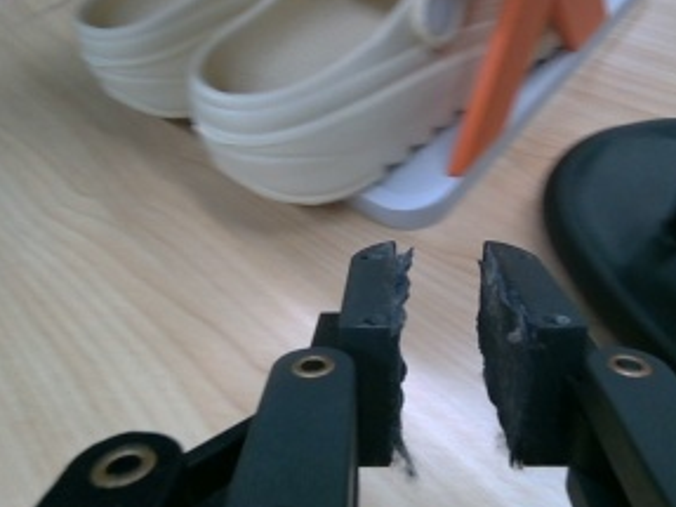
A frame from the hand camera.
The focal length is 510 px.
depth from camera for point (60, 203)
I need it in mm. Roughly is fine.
290 mm.
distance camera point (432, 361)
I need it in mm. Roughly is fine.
185 mm.
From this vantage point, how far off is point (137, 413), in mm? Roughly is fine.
202 mm.
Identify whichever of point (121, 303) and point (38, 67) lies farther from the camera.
Point (38, 67).
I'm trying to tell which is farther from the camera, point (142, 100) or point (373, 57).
Point (142, 100).
